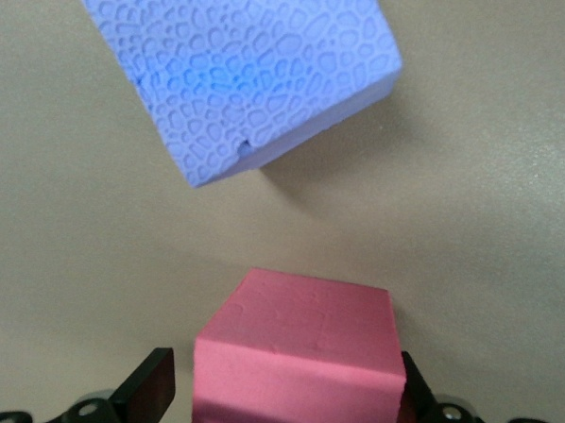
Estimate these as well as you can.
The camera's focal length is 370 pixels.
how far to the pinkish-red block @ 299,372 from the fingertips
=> Roughly 6.8 cm.
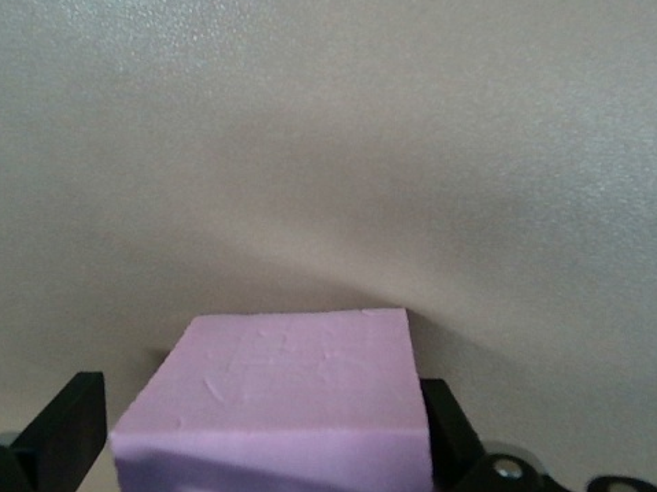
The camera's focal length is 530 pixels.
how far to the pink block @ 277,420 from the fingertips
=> Roughly 5.9 cm.
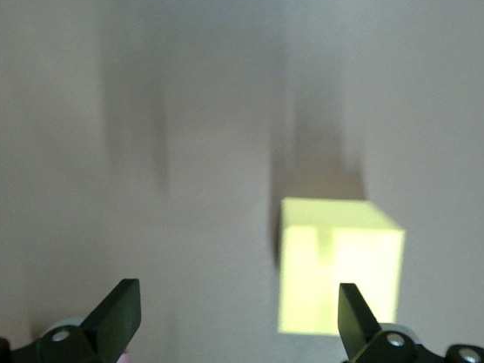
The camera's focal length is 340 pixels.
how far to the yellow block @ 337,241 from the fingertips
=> Roughly 5.7 cm.
